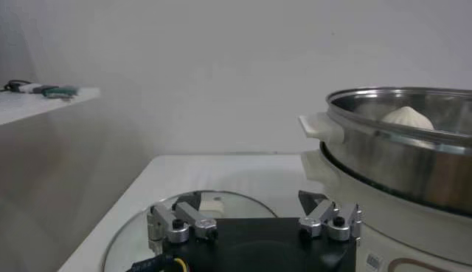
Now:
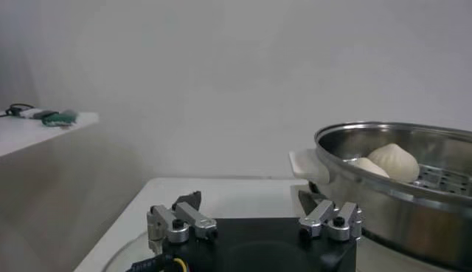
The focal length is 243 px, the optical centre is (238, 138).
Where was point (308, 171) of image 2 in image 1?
[321, 131]
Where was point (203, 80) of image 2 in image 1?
[205, 53]
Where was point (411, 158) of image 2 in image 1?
[426, 120]
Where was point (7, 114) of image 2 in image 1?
[5, 89]
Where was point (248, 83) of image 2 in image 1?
[252, 55]
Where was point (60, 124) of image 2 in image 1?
[60, 96]
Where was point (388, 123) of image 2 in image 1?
[401, 88]
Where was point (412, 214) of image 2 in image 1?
[434, 164]
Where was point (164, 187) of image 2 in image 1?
[168, 163]
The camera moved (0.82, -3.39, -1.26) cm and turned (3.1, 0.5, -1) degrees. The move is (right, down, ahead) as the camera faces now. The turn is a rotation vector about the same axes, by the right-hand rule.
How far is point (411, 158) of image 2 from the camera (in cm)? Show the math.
Same point in image 1: (426, 120)
Lens distortion: small
Without the rotation = (426, 120) rotated by (-3.1, -0.5, 1) degrees = (422, 136)
Parallax in y = 136 − 158 = -22 px
Pixels from centre = 136 − 138 = -2 px
Depth = (focal length × move down − pixels from centre × move ahead) / parallax = (243 × (-3.39) − (-2) × (-1.26)) / (-22) = (-823.77 − 2.52) / (-22) = -826.29 / (-22) = 37.6 cm
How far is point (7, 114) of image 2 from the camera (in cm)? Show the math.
Same point in image 1: (5, 89)
Lens distortion: small
Without the rotation = (5, 89) rotated by (-3.1, -0.5, 1) degrees = (4, 98)
Parallax in y = 98 − 114 = -16 px
Pixels from centre = 98 − 138 = -40 px
Depth = (focal length × move down − pixels from centre × move ahead) / parallax = (243 × (-3.39) − (-40) × (-1.26)) / (-16) = (-823.77 − 50.4) / (-16) = -874.17 / (-16) = 54.6 cm
